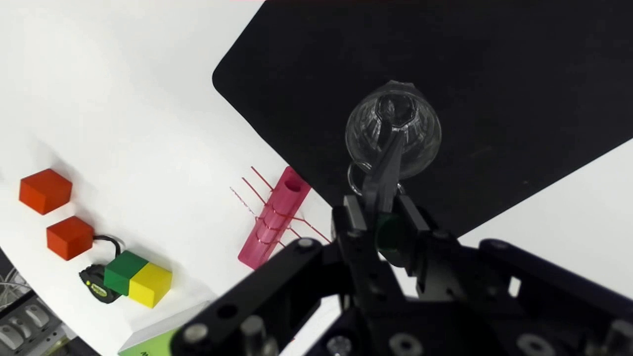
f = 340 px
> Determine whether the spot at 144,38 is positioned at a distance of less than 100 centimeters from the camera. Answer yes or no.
yes
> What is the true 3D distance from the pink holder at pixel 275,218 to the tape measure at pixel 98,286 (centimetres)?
41.2
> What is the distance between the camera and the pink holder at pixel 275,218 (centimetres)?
47.2
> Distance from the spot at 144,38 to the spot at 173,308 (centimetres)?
48.7
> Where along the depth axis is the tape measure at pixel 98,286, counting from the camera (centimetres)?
63.5
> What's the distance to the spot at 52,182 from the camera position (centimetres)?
56.2
